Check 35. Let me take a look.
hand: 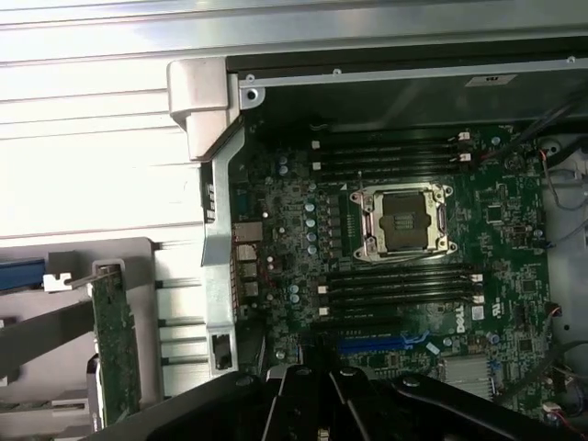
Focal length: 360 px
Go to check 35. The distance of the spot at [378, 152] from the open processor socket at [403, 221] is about 2.8 in.
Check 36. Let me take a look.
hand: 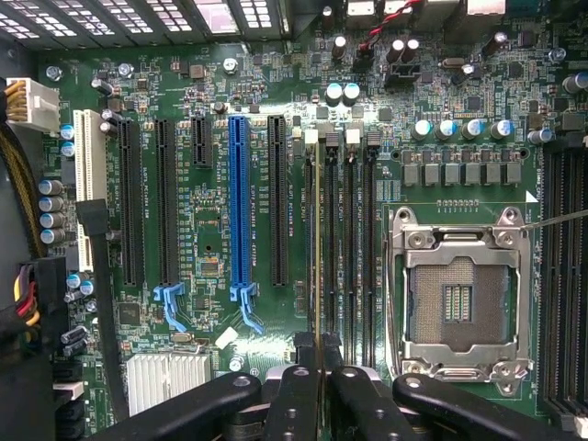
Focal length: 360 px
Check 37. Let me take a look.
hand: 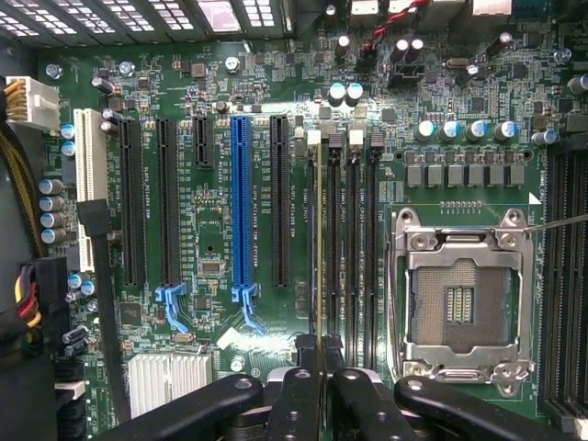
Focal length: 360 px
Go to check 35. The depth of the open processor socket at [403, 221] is 13.9 in.
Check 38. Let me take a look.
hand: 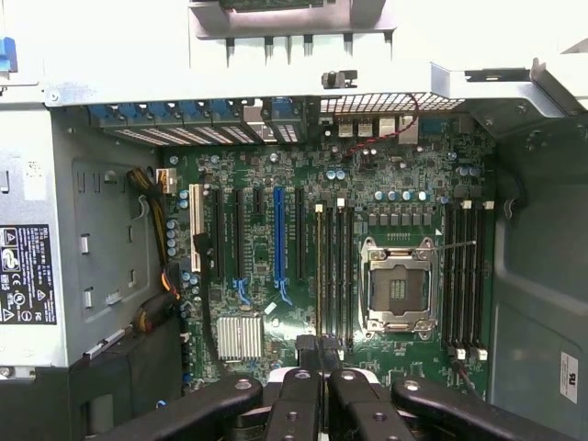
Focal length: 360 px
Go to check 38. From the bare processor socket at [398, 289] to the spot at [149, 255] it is 9.6 in.
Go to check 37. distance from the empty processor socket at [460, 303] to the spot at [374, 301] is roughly 1.8 in
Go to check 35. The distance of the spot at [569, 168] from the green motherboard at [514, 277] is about 5.3 in.
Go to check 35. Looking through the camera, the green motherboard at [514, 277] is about 14.1 in away.
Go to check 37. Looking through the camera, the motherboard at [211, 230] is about 7.9 in away.
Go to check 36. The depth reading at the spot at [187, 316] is 8.0 in.
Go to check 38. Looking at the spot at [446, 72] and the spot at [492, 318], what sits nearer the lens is the spot at [446, 72].
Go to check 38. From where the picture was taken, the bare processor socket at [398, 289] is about 13.9 in away.
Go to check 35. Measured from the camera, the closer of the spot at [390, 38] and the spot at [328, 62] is the spot at [328, 62].
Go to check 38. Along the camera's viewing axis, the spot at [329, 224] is 13.9 in out.
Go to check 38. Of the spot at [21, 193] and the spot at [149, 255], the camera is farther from the spot at [149, 255].
